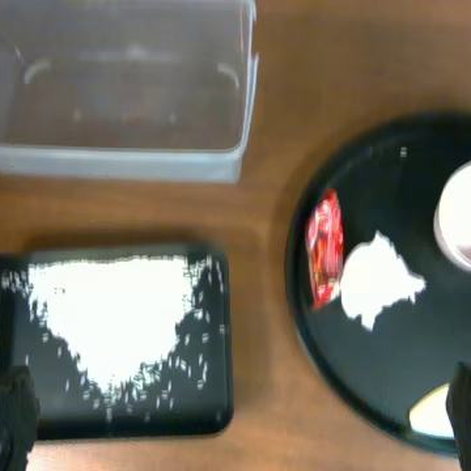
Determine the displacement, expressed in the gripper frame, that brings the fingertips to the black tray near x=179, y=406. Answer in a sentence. The end effector reaches the black tray near x=179, y=406 with its fingertips after moving 7 cm left, 27 cm down and 24 cm forward.
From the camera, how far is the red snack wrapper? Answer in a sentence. Looking through the camera, the red snack wrapper is about 43 cm away.
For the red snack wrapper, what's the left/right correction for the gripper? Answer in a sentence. To line the gripper up with the red snack wrapper, it needs to move 8 cm right.
